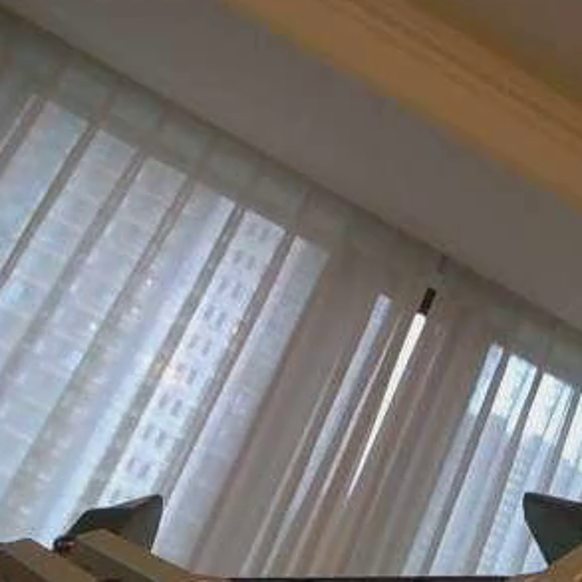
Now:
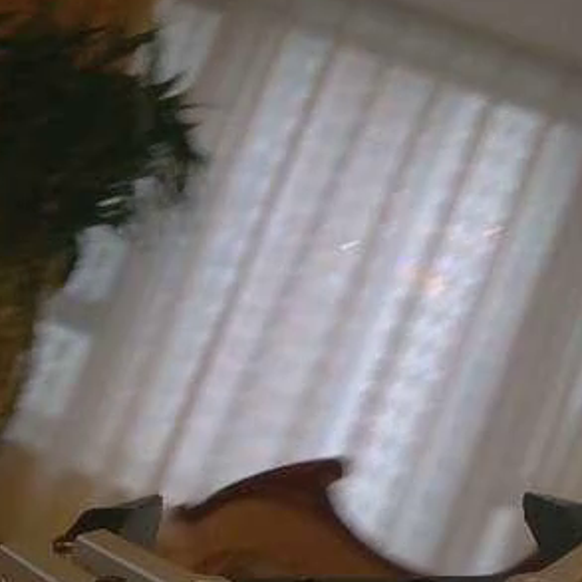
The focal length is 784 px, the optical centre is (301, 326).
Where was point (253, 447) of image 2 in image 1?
out of view
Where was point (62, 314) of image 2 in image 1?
out of view
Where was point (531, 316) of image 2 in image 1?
[261, 416]
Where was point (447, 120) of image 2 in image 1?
[200, 217]
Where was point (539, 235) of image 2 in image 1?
[275, 338]
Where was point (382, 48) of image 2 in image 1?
[142, 138]
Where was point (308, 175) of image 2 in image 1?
[51, 250]
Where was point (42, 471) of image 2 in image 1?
out of view
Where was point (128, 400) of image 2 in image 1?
out of view
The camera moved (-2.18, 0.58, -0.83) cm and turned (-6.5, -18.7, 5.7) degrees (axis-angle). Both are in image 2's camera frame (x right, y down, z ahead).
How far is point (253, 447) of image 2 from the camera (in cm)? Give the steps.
In image 1: out of view, so can't triangulate
Depth: about 259.1 cm
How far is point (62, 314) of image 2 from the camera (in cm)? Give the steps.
In image 1: out of view, so can't triangulate
Depth: about 265.6 cm
